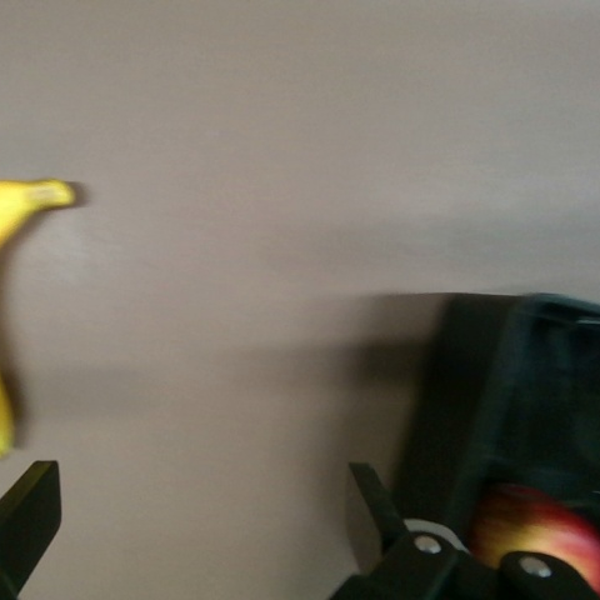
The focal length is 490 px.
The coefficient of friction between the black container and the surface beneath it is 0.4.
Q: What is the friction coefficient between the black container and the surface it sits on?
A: It's 0.4.
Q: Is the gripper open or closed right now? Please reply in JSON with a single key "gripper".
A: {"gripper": "open"}
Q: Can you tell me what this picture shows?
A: A robot gripper's dark fingers are over a plain greyish surface, with part of a yellow banana at the left edge and a red and yellow apple in a black container at the lower right.
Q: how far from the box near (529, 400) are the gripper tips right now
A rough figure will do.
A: About 280 millimetres
